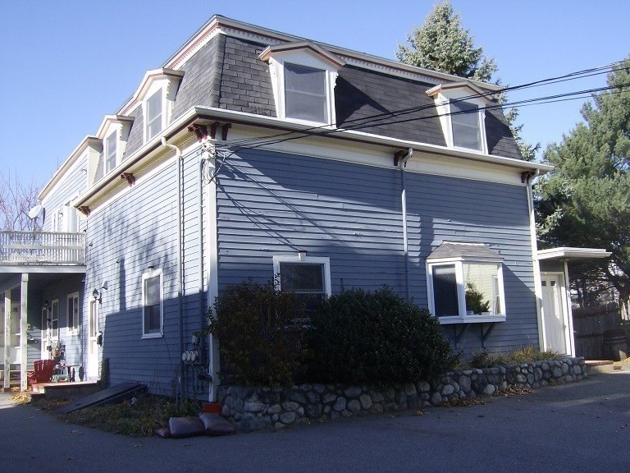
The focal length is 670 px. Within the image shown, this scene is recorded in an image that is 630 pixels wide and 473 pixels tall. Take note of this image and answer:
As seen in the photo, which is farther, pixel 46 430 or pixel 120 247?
pixel 120 247

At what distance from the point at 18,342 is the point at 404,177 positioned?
53.8ft

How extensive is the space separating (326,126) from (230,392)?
18.5ft

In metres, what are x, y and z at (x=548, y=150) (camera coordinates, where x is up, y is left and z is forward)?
(3.43, -9.34, 26.88)

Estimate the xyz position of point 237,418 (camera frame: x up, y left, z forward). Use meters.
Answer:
(-2.98, 1.27, 11.01)

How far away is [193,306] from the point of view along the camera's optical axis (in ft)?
41.4

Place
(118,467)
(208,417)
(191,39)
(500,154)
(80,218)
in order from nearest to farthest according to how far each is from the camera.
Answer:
(118,467), (208,417), (191,39), (500,154), (80,218)

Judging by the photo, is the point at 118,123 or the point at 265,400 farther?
the point at 118,123

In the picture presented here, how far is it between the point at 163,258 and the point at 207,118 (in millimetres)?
3281

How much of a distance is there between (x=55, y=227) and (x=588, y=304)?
2440 centimetres

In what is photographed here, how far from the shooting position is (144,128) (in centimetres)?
1539

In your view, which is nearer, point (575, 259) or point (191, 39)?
point (191, 39)

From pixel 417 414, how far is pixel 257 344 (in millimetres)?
3106

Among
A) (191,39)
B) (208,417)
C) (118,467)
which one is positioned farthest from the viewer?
(191,39)

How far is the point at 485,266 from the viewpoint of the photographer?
15.4 m

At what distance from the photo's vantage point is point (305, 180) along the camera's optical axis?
13.6 m

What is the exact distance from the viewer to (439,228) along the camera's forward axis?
1546 cm

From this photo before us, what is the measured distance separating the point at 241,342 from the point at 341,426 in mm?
2139

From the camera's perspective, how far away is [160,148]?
1385 cm

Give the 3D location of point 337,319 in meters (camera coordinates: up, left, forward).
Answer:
(-1.47, -0.40, 11.95)

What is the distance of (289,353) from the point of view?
1121 centimetres

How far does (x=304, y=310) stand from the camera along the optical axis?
12063mm

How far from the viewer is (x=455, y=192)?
1598 cm
